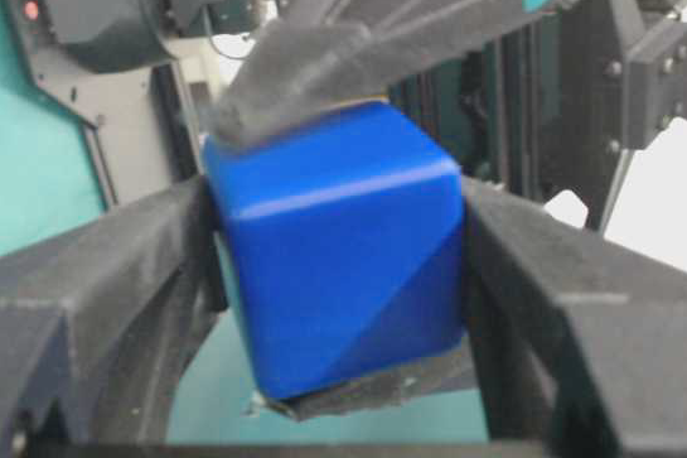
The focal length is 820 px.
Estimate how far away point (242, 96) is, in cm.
14.3
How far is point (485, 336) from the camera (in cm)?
12.9
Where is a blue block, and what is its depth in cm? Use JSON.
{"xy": [342, 212], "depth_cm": 12.4}
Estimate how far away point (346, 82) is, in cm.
14.7
